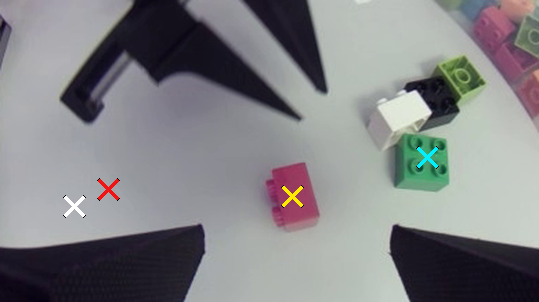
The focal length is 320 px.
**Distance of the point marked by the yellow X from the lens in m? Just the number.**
0.165

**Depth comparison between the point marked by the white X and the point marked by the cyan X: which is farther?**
point marked by the white X

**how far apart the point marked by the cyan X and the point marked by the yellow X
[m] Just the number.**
0.089

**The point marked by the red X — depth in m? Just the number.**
0.209

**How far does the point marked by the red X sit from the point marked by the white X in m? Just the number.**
0.036

